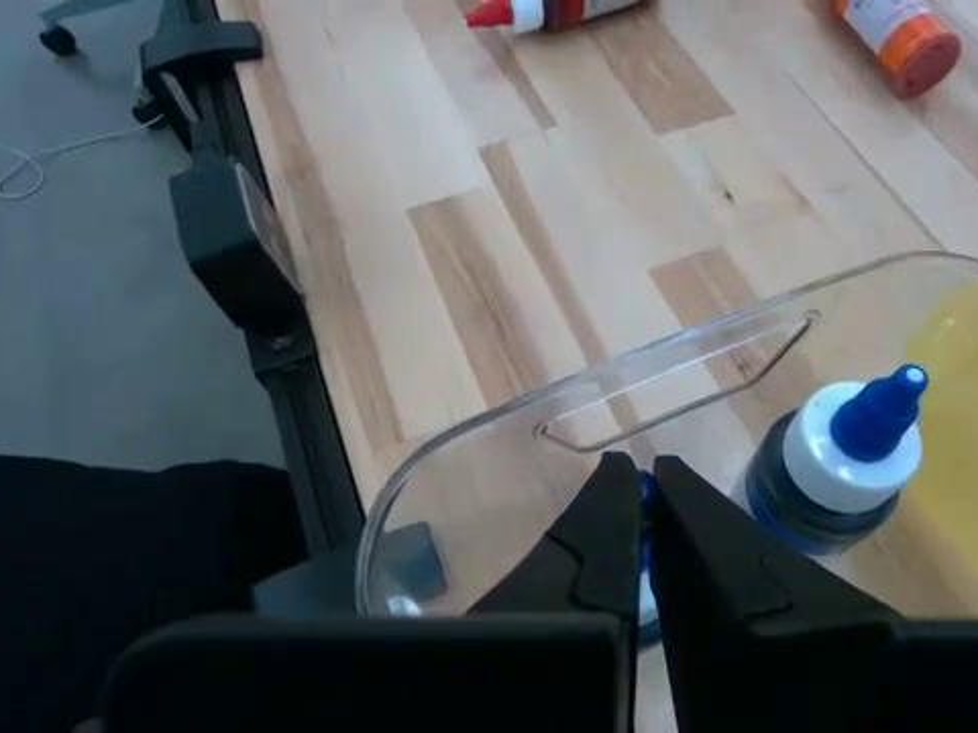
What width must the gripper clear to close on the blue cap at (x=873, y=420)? I'd estimate 0.012 m.
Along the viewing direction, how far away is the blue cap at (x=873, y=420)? About 0.135 m.
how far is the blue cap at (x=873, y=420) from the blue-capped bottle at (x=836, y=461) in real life approx 0.013 m
